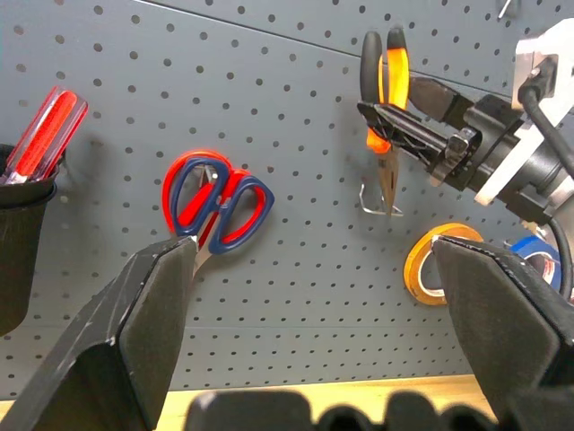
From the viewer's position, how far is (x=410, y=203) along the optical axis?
38.3 centimetres

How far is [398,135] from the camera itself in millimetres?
264

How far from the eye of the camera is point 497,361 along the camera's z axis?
0.078m

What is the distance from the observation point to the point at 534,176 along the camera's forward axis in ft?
0.716

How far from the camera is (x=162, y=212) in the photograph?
320mm

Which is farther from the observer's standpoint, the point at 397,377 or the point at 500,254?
the point at 397,377

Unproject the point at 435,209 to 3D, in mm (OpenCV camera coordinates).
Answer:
(161, -10, 395)

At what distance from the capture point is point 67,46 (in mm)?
256

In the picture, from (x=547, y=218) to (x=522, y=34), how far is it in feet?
0.767

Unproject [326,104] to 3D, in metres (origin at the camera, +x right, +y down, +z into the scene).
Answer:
(0.033, -0.102, 0.319)

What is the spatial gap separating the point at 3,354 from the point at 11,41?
0.288 meters

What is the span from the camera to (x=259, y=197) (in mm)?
325

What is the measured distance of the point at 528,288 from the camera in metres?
0.071

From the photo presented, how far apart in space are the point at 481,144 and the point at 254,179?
0.175m

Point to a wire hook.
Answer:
(375, 212)

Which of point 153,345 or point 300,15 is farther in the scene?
point 300,15

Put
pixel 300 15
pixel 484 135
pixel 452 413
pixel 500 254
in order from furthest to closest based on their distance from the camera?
pixel 300 15 > pixel 484 135 > pixel 500 254 > pixel 452 413

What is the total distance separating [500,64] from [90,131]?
0.385 meters
